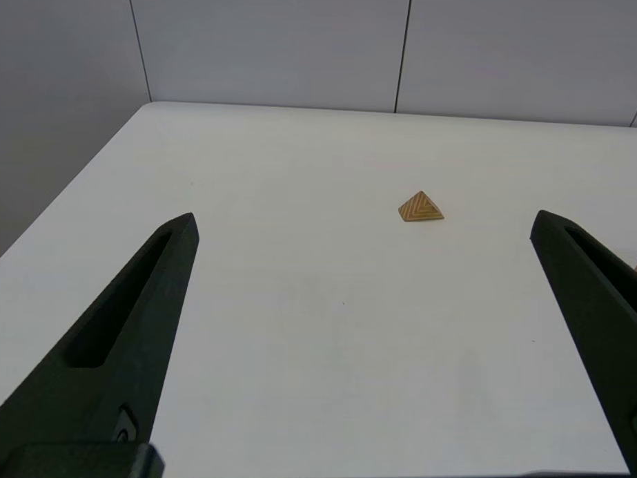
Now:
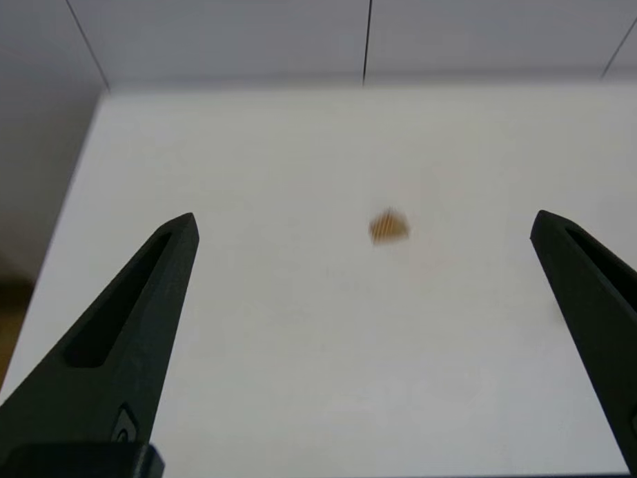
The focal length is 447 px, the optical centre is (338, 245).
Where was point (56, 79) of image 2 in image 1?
[104, 91]
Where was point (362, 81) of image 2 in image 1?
[392, 114]
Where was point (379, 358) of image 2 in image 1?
[409, 320]
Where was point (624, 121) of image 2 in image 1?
out of view
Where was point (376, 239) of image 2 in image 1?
[405, 220]
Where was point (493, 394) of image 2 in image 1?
[555, 369]
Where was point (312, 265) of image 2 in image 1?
[335, 235]
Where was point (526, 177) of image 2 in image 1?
[564, 186]
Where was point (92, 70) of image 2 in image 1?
[139, 84]
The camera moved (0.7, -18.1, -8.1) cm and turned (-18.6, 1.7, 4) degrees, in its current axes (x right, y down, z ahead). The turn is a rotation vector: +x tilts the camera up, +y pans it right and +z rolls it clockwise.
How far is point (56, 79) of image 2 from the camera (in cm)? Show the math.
Match in image 1: (104, 91)
Lens distortion: small
With the camera's turn undone = (104, 91) rotated by (18.6, -1.7, -4) degrees = (22, -82)
Parallax in y = -82 - 79 = -161 px
Pixels from centre = -82 - 245 = -327 px
Depth = (focal length * move down - pixels from centre * move ahead) / parallax = (447 * (-18.1) - (-327) * (-8.1)) / (-161) = (-8090.7 - 2648.7) / (-161) = -10739.4 / (-161) = 66.7 cm
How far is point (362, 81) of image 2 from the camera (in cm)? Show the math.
Match in image 1: (392, 114)
Lens distortion: small
With the camera's turn undone = (392, 114) rotated by (18.6, -1.7, -4) degrees = (370, -70)
Parallax in y = -70 - 81 = -151 px
Pixels from centre = -70 - 245 = -315 px
Depth = (focal length * move down - pixels from centre * move ahead) / parallax = (447 * (-18.1) - (-315) * (-8.1)) / (-151) = (-8090.7 - 2551.5) / (-151) = -10642.2 / (-151) = 70.5 cm
